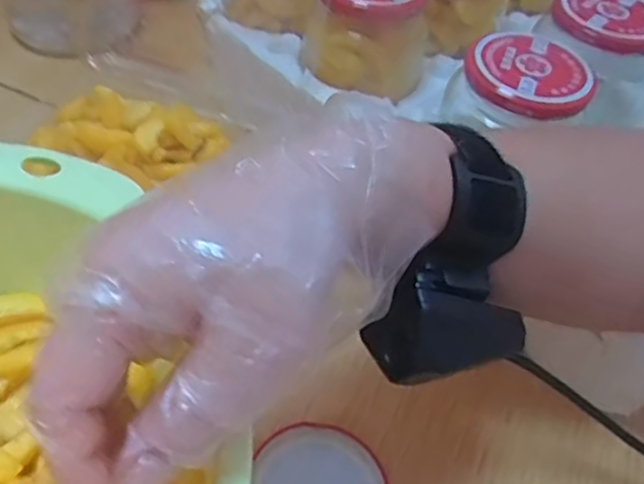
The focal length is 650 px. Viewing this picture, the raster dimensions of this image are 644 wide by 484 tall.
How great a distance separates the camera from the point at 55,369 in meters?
0.172

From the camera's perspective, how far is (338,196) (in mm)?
203

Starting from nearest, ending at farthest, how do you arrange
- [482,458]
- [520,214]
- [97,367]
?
[97,367]
[520,214]
[482,458]

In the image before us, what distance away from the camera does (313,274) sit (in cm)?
18.9

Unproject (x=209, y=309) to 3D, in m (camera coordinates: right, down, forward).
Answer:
(-0.030, 0.018, 0.174)

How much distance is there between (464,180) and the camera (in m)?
0.244

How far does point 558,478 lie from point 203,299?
0.263m

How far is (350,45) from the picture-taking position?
1.383 ft

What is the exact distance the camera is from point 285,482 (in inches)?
13.07

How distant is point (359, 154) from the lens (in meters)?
0.210

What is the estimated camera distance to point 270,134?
22.2 cm

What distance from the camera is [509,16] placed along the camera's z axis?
48.2 cm

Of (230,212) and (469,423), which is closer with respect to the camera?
(230,212)

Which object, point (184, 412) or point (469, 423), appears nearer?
point (184, 412)

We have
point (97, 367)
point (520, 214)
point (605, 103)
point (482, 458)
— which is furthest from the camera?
point (605, 103)

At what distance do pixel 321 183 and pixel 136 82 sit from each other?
0.288 meters

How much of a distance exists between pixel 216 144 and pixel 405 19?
14.3 cm

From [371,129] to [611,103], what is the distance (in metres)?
0.322

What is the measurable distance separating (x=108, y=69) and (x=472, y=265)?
313mm

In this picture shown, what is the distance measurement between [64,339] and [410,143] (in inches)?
5.02

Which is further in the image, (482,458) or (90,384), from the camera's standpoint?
(482,458)

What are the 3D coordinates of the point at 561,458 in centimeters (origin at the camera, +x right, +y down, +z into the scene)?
(12.7, 11.4, 35.9)

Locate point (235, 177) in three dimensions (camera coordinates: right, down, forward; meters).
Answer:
(-0.027, -0.020, 0.203)
